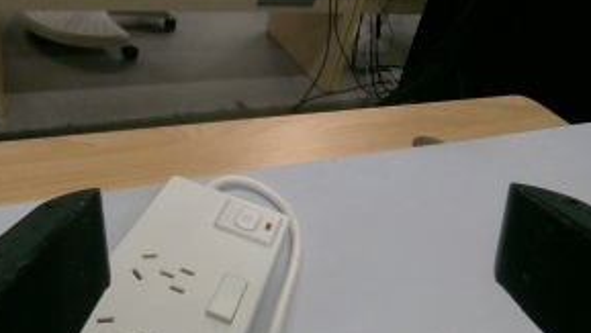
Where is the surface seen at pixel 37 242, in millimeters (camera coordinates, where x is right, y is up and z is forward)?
(-42, -12, 69)

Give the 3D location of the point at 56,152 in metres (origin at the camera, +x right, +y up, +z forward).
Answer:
(-0.198, 0.012, 0.351)

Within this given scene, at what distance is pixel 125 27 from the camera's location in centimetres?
190.2

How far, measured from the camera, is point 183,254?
248 mm

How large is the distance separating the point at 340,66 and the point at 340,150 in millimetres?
1335

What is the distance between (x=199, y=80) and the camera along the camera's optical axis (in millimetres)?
1683

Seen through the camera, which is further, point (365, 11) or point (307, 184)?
point (365, 11)

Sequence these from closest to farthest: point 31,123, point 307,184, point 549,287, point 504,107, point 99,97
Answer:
point 549,287 → point 307,184 → point 504,107 → point 31,123 → point 99,97

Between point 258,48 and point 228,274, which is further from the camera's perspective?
point 258,48

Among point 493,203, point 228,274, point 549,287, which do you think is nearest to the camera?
point 549,287

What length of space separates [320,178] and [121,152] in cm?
17.0

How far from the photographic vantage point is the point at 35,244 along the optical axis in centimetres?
6.8

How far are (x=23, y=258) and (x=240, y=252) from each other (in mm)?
198

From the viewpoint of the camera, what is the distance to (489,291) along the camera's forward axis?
31.8 centimetres

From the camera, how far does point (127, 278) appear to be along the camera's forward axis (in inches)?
8.96

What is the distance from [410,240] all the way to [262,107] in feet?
4.386

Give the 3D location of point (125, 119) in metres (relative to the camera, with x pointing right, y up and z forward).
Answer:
(-0.554, 0.154, 1.408)

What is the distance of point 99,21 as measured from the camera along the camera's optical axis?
5.372 feet

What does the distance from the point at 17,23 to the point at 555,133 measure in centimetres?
195.5

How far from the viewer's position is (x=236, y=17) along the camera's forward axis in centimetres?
222.6

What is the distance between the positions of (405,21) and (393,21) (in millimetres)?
57

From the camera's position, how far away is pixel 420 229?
35.0 centimetres

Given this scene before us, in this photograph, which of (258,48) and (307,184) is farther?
(258,48)
